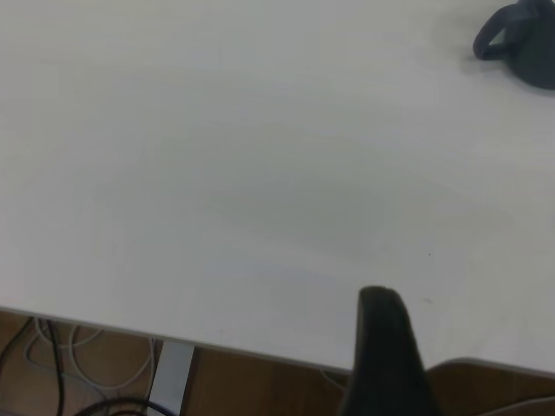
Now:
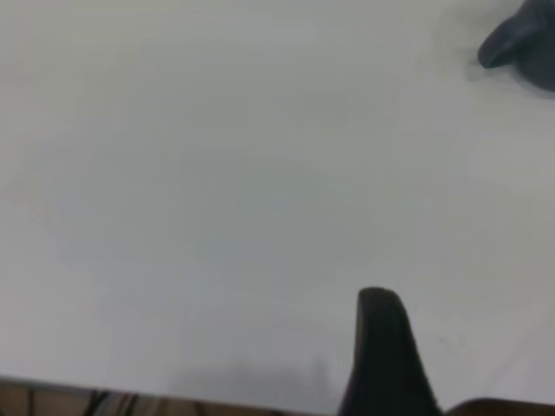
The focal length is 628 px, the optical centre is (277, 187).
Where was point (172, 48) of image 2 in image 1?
[189, 24]
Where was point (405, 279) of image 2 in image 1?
[397, 244]
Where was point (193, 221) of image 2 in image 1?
[196, 176]
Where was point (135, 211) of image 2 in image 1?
[139, 162]
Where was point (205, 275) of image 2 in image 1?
[202, 226]
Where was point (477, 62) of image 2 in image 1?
[471, 55]
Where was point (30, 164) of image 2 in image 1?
[42, 113]
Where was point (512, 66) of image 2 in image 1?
[504, 62]
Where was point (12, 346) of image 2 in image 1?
[4, 278]
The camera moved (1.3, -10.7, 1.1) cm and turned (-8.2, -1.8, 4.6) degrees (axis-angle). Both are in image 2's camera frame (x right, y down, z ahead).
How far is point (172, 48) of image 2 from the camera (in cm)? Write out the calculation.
In image 1: (189, 24)
Lens distortion: small
Without the rotation = (189, 24) rotated by (8.2, 1.8, -4.6) degrees = (188, -68)
Shift in y = -68 − 48 = -116 px
Pixels from centre = -68 − 187 = -255 px
Depth = (focal length × move down − pixels from centre × move ahead) / shift = (628 × (-10.7) − (-255) × 1.1) / (-116) = (-6719.6 − (-280.5)) / (-116) = -6439.1 / (-116) = 55.5 cm
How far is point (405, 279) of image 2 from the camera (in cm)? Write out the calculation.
In image 1: (397, 244)
Lens distortion: small
Without the rotation = (397, 244) rotated by (8.2, 1.8, -4.6) degrees = (418, 143)
Shift in y = 143 − 279 = -136 px
Pixels from centre = 143 − 187 = -44 px
Depth = (focal length × move down − pixels from centre × move ahead) / shift = (628 × (-10.7) − (-44) × 1.1) / (-136) = (-6719.6 − (-48.4)) / (-136) = -6671.2 / (-136) = 49.1 cm
